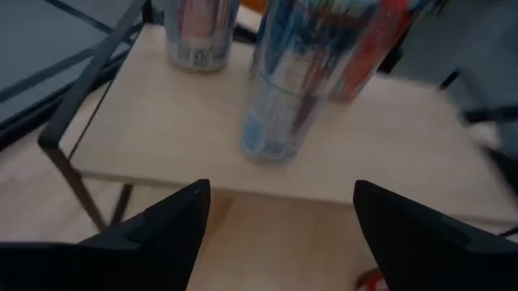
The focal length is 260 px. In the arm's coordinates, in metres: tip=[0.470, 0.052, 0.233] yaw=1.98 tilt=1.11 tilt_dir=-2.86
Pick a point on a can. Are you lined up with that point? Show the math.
Can: at (198, 19)
Going straight down, the gripper lands at: (244, 260)
Offset right in the image ≈ -0.060 m
Offset up in the image ≈ 0.155 m
Image right, in the arm's axes = (cos(yaw), sin(yaw)) = (cos(1.98), sin(1.98)) = (-0.398, 0.917)
Image up, in the arm's axes = (-sin(yaw), cos(yaw)) = (-0.917, -0.398)
Move = offset right × image right + offset up × image up = -0.060 × (-0.398, 0.917) + 0.155 × (-0.917, -0.398) = (-0.118, -0.117) m
Target = tip + move = (0.470, 0.052) + (-0.118, -0.117) = (0.352, -0.065) m
Length of the move = √((-0.118)² + (-0.117)²) = 0.166 m
Lined up (within 0.02 m)? 0.166 ≥ 0.02, so no
